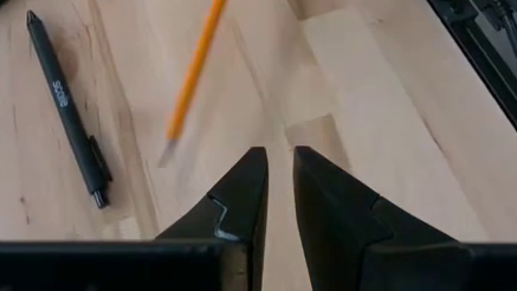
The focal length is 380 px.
| planar end effector move to the black pen seen at (96,173) | left by 9.6cm, down by 5.4cm |
| forward gap from the jaw tips along the tool axis to the black pen seen at (96,173) | 8.6cm |
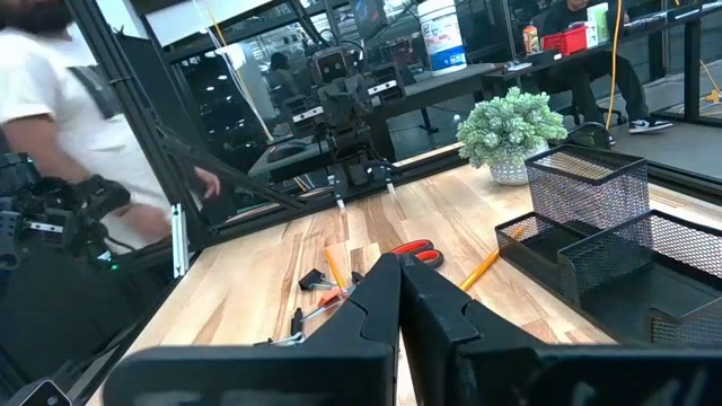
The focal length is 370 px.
| forward gap from the jaw tips along the tool axis to the organizer seen at (588,182) | 20.4cm |
